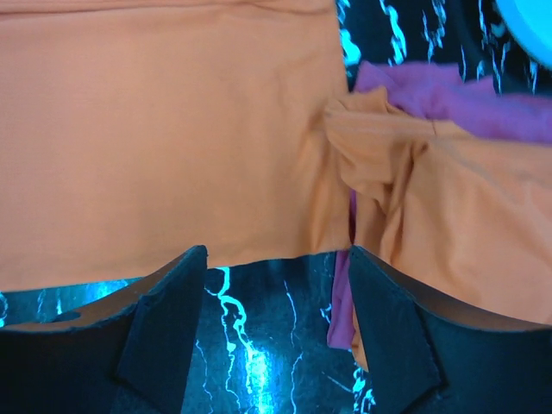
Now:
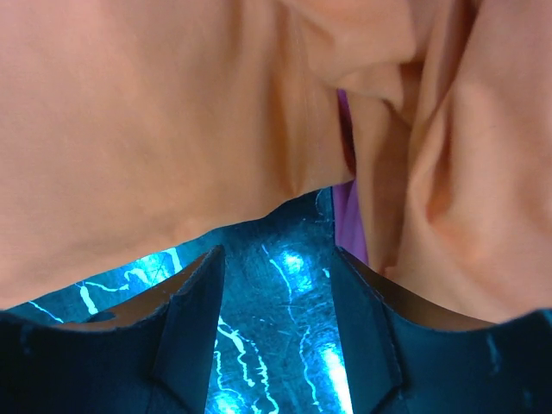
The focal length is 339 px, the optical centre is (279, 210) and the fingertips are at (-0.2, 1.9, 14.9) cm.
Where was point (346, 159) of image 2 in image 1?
[349, 234]
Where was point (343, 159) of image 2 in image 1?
[348, 234]
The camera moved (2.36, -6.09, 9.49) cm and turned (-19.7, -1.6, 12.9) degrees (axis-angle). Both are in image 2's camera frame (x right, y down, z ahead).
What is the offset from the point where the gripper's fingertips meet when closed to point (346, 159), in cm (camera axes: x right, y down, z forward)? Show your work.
Match in image 1: (349, 234)
Lens distortion: small
Without the rotation = (349, 234) rotated by (19.7, 1.6, -12.9) degrees = (352, 97)
Disparity in y = 97 - 159 = -62 px
Pixels from centre = 97 - 210 = -113 px
Depth = (focal length · move down - pixels from centre · move ahead) / disparity = (339 · (-6.09) - (-113) · 9.49) / (-62) = (-2064.51 - (-1072.37)) / (-62) = -992.14 / (-62) = 16.0 cm
Right of the camera = (x - centre x) · depth / focal length = (346 - 279) · 16.0 / 339 = 3.2 cm
Down from the camera = (y - centre y) · depth / focal length = (159 - 210) · 16.0 / 339 = -2.4 cm
From the fingertips = (right, down, depth) - fingertips = (3.2, -2.4, 16.0) - (-0.2, 1.9, 14.9) = (3.4, -4.3, 1.1) cm
Is that point where the fingertips would close? no
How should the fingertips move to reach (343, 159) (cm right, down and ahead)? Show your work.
Match in image 1: (348, 234)
Lens distortion: small
Without the rotation = (348, 234) rotated by (19.7, 1.6, -12.9) degrees = (351, 97)
Disparity in y = 97 - 159 = -62 px
Pixels from centre = 97 - 210 = -113 px
Depth = (focal length · move down - pixels from centre · move ahead) / disparity = (339 · (-6.09) - (-113) · 9.49) / (-62) = (-2064.51 - (-1072.37)) / (-62) = -992.14 / (-62) = 16.0 cm
Right of the camera = (x - centre x) · depth / focal length = (343 - 279) · 16.0 / 339 = 3.0 cm
Down from the camera = (y - centre y) · depth / focal length = (159 - 210) · 16.0 / 339 = -2.4 cm
From the fingertips = (right, down, depth) - fingertips = (3.0, -2.4, 16.0) - (-0.2, 1.9, 14.9) = (3.2, -4.3, 1.1) cm
Is that point where the fingertips would close? no
